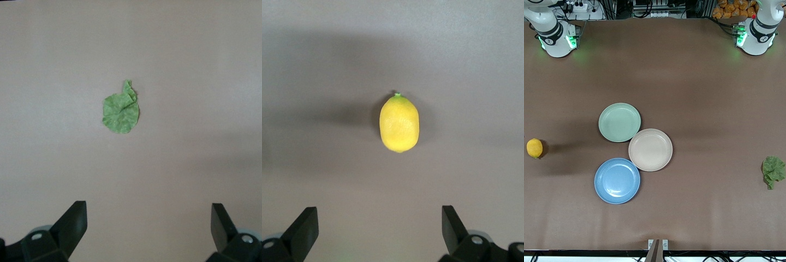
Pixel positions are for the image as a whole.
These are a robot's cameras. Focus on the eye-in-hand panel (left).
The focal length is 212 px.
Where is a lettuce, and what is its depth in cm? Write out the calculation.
Position in the image: (121, 109)
Edge pixels: (103, 106), (138, 106)
Apparent size = 138 - 103 = 35 px
Actual size ≈ 9.8 cm
Depth = focal length · actual size / apparent size = 212 · 9.8 / 35 = 59.4 cm
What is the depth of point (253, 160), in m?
0.622
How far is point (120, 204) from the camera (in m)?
0.623
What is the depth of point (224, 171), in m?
0.622
